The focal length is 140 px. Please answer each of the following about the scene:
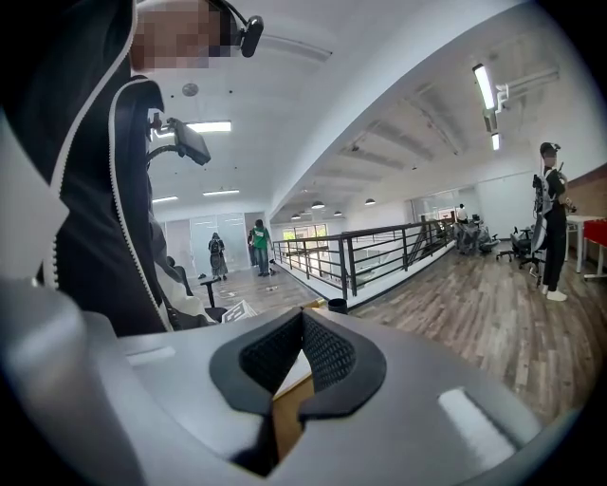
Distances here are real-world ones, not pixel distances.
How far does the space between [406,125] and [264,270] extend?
5.797 metres

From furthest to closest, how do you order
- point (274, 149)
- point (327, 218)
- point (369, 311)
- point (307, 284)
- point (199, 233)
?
point (327, 218) → point (199, 233) → point (274, 149) → point (307, 284) → point (369, 311)

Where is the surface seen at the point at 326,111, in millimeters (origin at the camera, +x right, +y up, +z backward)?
(303, 1689, -1538)

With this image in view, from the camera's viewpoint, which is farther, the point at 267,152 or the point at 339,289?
the point at 267,152

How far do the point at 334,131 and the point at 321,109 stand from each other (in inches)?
24.23

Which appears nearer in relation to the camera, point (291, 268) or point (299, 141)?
point (299, 141)

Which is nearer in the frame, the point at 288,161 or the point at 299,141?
the point at 299,141

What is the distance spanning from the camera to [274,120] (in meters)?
2.592

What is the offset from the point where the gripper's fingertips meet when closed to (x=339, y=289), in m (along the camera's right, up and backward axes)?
(0.578, -0.802, -2.114)

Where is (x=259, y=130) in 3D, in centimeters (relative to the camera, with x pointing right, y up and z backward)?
(-105.9, 253.9, -284.8)

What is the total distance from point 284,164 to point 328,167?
2384 millimetres

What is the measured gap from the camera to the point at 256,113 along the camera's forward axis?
2.297 metres

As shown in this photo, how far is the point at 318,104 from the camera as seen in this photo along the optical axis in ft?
5.523

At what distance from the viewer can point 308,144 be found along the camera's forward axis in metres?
2.140

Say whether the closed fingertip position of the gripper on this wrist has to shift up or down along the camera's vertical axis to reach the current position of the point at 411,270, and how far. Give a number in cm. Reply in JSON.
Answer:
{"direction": "down", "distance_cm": 60.1}

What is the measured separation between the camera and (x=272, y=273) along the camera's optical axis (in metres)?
4.311

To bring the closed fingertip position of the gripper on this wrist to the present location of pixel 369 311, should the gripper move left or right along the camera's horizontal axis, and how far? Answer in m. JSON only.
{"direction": "right", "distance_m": 0.830}

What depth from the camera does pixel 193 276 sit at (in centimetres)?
479.5

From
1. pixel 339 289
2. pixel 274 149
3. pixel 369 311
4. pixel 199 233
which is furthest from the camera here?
pixel 199 233

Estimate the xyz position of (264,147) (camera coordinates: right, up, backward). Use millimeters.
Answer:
(-1129, 2546, -3585)

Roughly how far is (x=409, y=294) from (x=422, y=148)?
5103 mm

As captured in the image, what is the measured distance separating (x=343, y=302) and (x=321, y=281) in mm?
1219

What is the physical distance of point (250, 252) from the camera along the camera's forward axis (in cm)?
569.3

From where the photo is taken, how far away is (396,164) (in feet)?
16.798

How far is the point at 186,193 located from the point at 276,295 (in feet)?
18.617

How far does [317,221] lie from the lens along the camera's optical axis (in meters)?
6.874

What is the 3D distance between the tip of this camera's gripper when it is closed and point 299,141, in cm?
303.6
